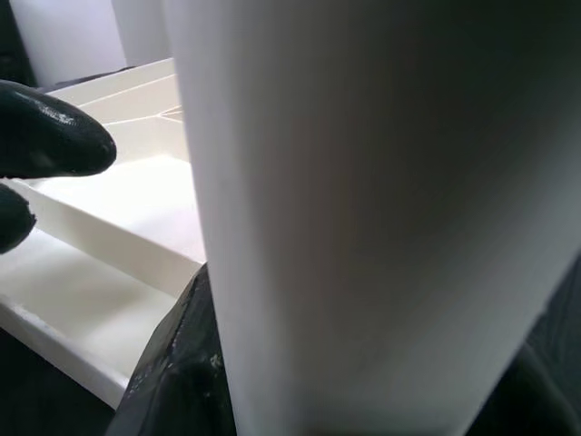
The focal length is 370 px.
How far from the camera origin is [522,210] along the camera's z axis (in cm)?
5.4

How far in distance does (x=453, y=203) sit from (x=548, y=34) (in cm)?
2.2

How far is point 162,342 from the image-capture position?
0.203ft

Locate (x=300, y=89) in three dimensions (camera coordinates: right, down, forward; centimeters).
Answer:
(0.1, -1.6, 4.7)

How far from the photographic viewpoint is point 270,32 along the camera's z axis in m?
0.045

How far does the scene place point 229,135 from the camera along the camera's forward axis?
0.054 m

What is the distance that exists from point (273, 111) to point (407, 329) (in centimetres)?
4.0

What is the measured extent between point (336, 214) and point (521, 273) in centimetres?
3.7

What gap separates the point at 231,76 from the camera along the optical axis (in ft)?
0.162

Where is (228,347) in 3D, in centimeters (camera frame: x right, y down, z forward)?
(-1.1, 2.3, 6.2)

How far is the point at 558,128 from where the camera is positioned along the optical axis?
48mm

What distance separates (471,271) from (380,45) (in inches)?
1.42

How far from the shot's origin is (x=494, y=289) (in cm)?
6.0

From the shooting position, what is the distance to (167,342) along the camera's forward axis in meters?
0.061

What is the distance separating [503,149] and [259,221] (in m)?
0.035

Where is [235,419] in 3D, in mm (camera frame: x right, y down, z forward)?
(-9, 35, 63)

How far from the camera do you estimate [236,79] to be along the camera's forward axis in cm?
4.9
